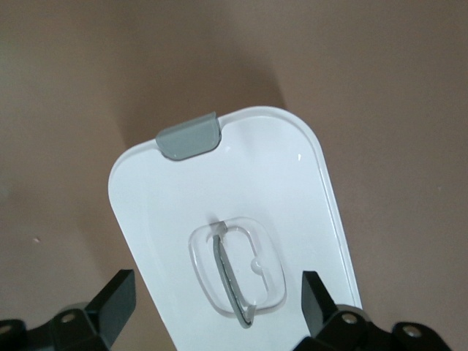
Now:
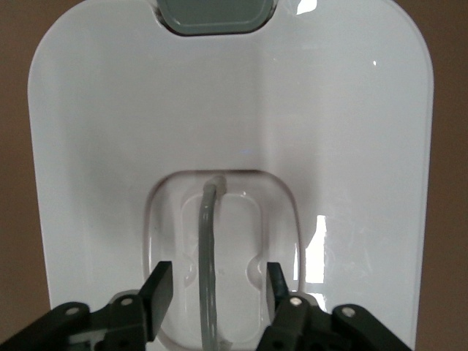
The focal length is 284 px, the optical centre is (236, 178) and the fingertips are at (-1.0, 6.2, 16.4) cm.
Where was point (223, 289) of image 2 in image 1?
[241, 279]
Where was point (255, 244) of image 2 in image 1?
[251, 253]
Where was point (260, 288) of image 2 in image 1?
[261, 275]
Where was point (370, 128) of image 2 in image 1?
[290, 183]
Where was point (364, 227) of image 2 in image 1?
[304, 231]
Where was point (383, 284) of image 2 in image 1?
[324, 257]
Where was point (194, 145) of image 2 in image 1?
[203, 212]
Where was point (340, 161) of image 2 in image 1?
[280, 202]
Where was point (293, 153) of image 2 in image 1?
[255, 204]
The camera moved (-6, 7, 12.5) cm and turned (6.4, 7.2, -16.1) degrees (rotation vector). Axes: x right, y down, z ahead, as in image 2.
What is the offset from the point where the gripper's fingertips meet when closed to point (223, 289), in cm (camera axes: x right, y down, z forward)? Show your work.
In image 1: (241, 279)
Lens distortion: small
Without the rotation = (241, 279) rotated by (-6.4, -7.2, 16.1) degrees = (170, 310)
Shift in x = 170 - 223 = -53 px
Pixels from centre = 170 - 236 = -66 px
Depth = (focal length * move right - pixels from centre * move ahead) / shift = (284 * (-6) - (-66) * 12.5) / (-53) = (-1704 - (-825)) / (-53) = -879 / (-53) = 16.6 cm
Right of the camera = (x - centre x) * depth / focal length = (223 - 236) * 16.6 / 284 = -0.8 cm
Down from the camera = (y - centre y) * depth / focal length = (289 - 178) * 16.6 / 284 = 6.5 cm
From the fingertips = (right, down, depth) - fingertips = (-0.8, 6.5, 16.6) - (-1.0, 6.2, 16.4) = (0.2, 0.3, 0.2) cm
Between the fingers? yes
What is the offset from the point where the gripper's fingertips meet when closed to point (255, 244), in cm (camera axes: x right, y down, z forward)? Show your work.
In image 1: (251, 253)
Lens distortion: small
Without the rotation = (251, 253) rotated by (-6.4, -7.2, 16.1) degrees = (189, 284)
Shift in x = 189 - 255 = -66 px
Pixels from centre = 189 - 236 = -47 px
Depth = (focal length * move right - pixels from centre * move ahead) / shift = (284 * (-6) - (-47) * 12.5) / (-66) = (-1704 - (-587.5)) / (-66) = -1116.5 / (-66) = 16.9 cm
Right of the camera = (x - centre x) * depth / focal length = (255 - 236) * 16.9 / 284 = 1.1 cm
Down from the camera = (y - centre y) * depth / focal length = (244 - 178) * 16.9 / 284 = 3.9 cm
From the fingertips = (right, down, depth) - fingertips = (1.1, 3.9, 16.9) - (-1.0, 6.2, 16.4) = (2.1, -2.3, 0.5) cm
Between the fingers? no
